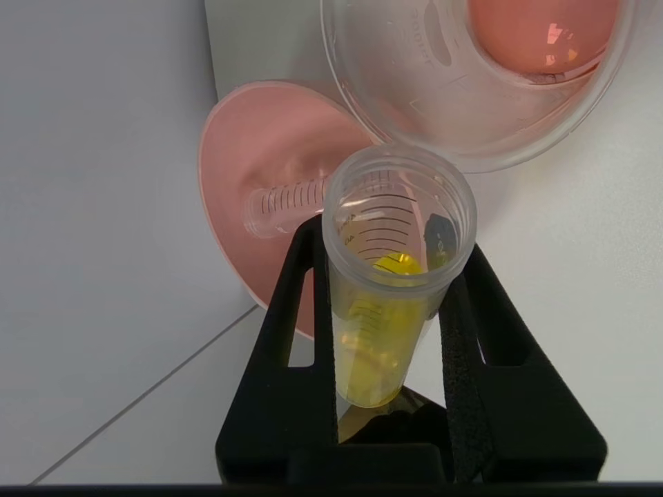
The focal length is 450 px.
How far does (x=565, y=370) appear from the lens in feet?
0.876

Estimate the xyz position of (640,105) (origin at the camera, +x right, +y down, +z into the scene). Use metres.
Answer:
(0.129, -0.060, 0.181)

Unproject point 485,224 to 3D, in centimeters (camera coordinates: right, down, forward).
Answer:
(8.8, -1.4, 25.3)

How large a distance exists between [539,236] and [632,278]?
0.048 meters

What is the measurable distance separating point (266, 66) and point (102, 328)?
0.698ft

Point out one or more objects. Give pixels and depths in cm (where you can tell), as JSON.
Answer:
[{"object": "beaker", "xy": [458, 97]}, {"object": "pink bowl", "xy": [230, 179], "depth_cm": 27.2}]

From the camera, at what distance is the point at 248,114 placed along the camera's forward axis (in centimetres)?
23.4

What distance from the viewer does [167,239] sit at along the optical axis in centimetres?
33.8

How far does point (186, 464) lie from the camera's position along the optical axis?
446 mm

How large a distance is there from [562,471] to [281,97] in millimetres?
192

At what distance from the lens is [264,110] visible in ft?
0.767

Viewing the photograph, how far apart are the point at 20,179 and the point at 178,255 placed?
12.6 centimetres

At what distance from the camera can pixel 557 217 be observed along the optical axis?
0.739 ft

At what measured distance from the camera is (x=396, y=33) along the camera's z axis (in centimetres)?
15.7

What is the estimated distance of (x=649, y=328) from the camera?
0.732ft

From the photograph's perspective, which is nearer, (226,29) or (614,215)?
(614,215)

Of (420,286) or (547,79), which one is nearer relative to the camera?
(420,286)

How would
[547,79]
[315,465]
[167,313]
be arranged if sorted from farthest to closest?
[167,313] → [547,79] → [315,465]
